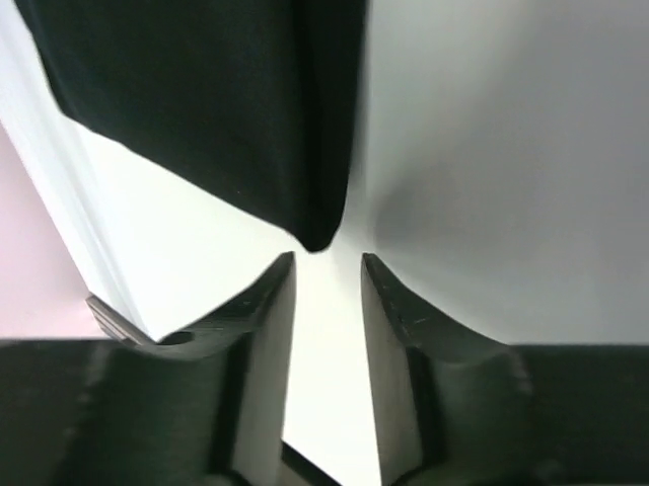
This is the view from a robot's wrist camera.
1. Which is nearer in depth, the surface at (234, 28) or the surface at (423, 68)?
The surface at (423, 68)
2. What's the spatial distance between the surface at (234, 28) and the surface at (627, 251)?
Around 153 mm
3. Taking depth into account, what's the distance between the surface at (530, 107) and the surface at (423, 68)?
Around 36 mm
4. Along the viewing direction, how far away is the surface at (50, 142)?
Around 432 mm
5. From where this photo was taken, how far away is the surface at (530, 107)?
Around 109 mm
6. Is distance camera to the surface at (314, 27) smaller than 80 mm? (yes/no)
No
